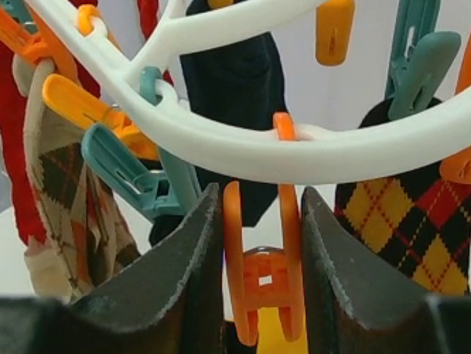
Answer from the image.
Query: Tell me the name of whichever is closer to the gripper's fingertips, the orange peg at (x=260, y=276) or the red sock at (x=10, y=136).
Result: the orange peg
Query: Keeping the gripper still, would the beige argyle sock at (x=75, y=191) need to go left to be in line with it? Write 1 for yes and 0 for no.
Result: 0
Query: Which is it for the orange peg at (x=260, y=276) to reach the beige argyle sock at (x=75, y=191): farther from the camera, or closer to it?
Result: farther
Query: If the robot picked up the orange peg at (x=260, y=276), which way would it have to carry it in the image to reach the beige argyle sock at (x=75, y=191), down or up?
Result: up
